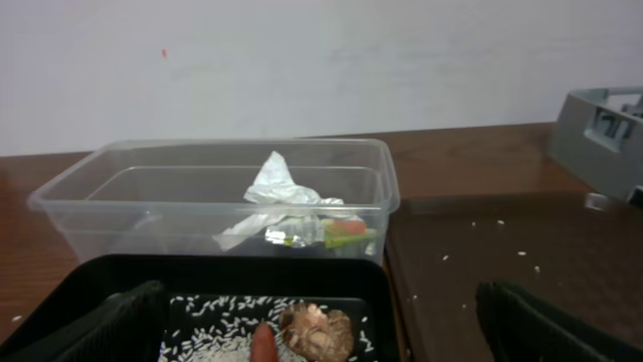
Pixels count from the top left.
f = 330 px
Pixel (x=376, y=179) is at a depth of 0.36 meters.
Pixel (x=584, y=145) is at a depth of 0.46 meters.
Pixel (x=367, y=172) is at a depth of 0.37 meters.
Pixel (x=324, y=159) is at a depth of 0.37 meters.
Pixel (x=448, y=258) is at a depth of 0.33 meters.
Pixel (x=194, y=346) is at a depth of 0.26 meters.
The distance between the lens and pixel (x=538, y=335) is 0.07 meters.
